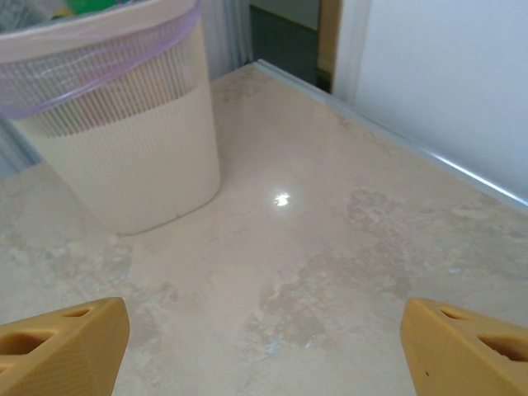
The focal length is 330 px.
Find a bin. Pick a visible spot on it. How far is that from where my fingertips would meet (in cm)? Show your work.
Where the fingertips would meet: pixel (264, 313), depth ≈ 9.4 cm
Bin: pixel (105, 90), depth ≈ 31.3 cm
Forward = object depth - fingertip depth = 31.3 - 9.4 = 21.9 cm
Right of the fingertips ≈ -15.3 cm
Down from the fingertips ≈ -13.6 cm
Total distance = √(forward² + right² + down²) = √(21.9² + (-15.3)² + (-13.6)²) = 30.0 cm
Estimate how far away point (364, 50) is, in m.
0.663
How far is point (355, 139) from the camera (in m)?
0.601
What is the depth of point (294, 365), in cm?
35.8
